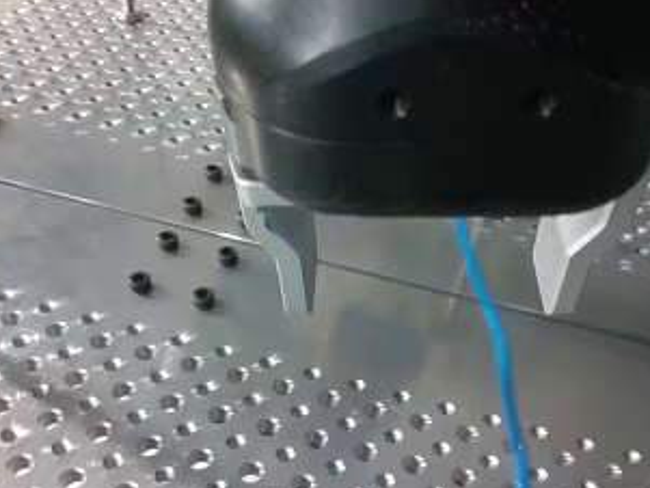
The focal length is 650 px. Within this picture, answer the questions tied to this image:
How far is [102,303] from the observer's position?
305 millimetres

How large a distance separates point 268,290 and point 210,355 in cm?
4.6

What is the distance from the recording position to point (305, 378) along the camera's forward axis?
28.4 centimetres

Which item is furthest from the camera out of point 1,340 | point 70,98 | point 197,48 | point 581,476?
point 197,48

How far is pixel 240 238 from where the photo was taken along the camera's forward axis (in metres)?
0.345

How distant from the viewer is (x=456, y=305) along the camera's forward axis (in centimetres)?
32.4

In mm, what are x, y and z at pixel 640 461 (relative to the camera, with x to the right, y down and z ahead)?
(133, 92, 267)

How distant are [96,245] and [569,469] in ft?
0.789

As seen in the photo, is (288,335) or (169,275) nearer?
(288,335)

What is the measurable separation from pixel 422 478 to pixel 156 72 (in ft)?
1.069

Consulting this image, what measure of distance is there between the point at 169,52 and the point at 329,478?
337 millimetres

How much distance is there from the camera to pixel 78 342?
28.9 centimetres

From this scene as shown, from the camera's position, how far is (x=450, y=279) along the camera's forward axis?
337mm

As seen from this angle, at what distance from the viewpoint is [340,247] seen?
0.347 m

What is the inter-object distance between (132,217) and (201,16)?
0.239m

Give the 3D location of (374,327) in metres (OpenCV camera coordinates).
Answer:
(0.023, 0.039, 0.308)

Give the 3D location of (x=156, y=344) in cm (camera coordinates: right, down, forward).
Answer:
(-7.3, 4.4, 29.1)

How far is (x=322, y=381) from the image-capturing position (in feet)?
0.931

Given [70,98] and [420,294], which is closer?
[420,294]

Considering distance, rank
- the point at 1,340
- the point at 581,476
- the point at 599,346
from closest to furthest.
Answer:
the point at 581,476, the point at 1,340, the point at 599,346

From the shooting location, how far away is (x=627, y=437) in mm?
275

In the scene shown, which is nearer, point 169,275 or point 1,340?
point 1,340

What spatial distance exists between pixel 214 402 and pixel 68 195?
15.2 centimetres
